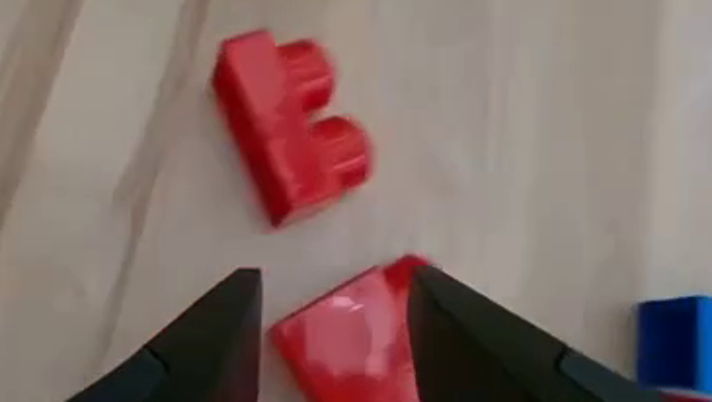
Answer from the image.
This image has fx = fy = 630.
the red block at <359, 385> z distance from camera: 194 millimeters
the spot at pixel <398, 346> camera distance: 199 millimeters
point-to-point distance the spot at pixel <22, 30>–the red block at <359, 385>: 180 millimeters
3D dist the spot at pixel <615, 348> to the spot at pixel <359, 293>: 108 millimeters
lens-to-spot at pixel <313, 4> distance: 253 millimeters
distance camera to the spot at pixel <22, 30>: 226 millimeters
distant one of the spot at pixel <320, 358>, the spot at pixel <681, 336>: the spot at pixel <681, 336>
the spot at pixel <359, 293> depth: 201 millimeters
